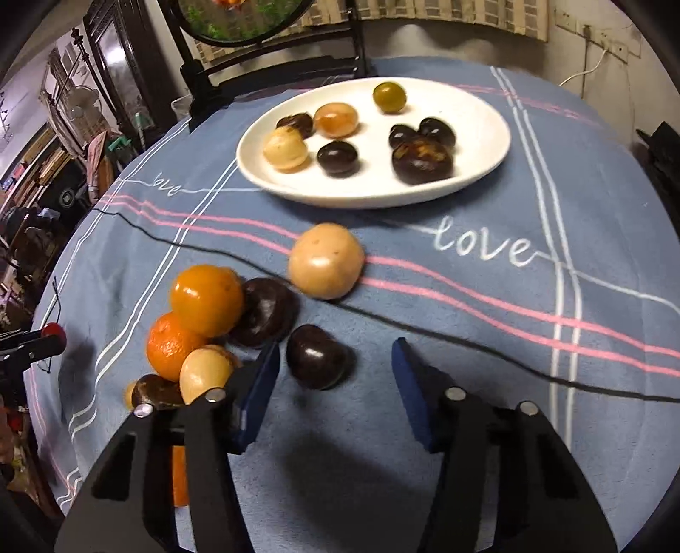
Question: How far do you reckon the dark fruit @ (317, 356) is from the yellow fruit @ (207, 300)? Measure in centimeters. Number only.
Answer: 5.7

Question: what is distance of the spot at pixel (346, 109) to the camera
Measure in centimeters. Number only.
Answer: 21.8

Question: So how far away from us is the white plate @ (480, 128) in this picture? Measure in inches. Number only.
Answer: 7.4

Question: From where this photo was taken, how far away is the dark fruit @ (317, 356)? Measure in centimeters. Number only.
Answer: 11.4

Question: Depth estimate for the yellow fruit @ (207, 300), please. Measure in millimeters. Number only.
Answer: 110

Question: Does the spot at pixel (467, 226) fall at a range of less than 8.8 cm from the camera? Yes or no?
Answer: no

